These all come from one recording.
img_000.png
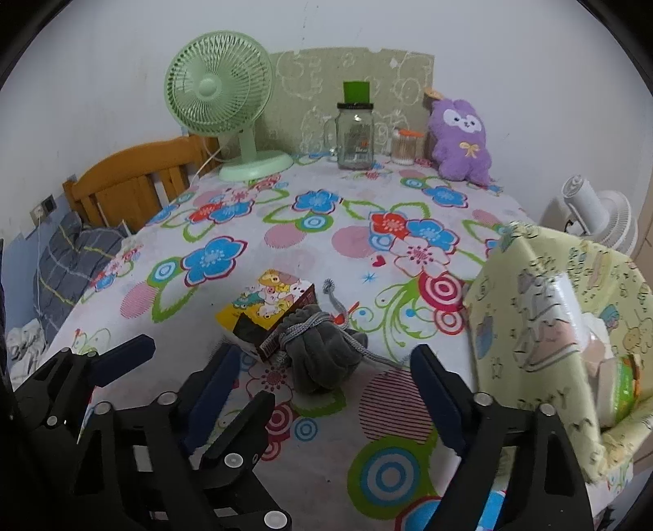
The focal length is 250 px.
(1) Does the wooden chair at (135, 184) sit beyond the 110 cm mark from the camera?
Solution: no
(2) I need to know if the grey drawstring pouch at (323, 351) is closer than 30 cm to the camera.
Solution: yes
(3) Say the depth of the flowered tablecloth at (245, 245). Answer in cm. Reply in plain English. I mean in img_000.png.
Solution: The depth at the flowered tablecloth at (245, 245) is 29.5 cm.
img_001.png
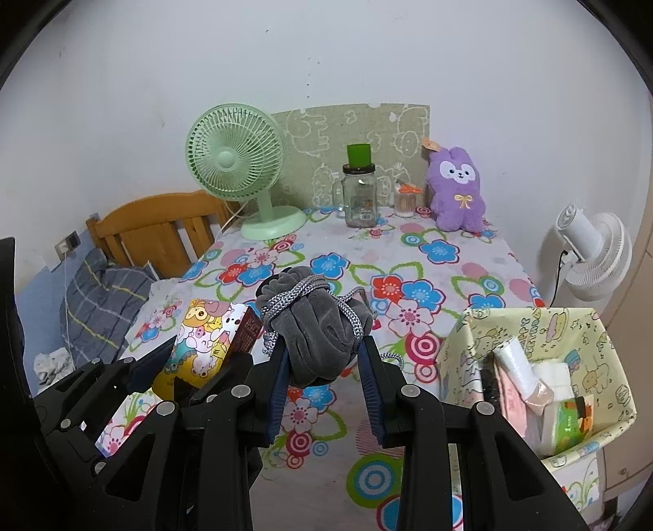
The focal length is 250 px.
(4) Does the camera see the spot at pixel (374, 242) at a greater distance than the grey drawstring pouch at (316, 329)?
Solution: yes
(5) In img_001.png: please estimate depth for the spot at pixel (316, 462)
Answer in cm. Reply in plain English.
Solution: The spot at pixel (316, 462) has a depth from the camera of 19.7 cm.
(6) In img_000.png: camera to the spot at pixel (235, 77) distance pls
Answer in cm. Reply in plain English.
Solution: From the lens, the spot at pixel (235, 77) is about 29.6 cm away.
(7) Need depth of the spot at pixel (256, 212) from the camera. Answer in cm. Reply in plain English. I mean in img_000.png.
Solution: The spot at pixel (256, 212) has a depth from the camera of 35.9 cm.
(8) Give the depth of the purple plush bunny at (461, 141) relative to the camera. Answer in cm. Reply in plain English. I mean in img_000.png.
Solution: Along the camera's viewing axis, the purple plush bunny at (461, 141) is 39.7 cm out.
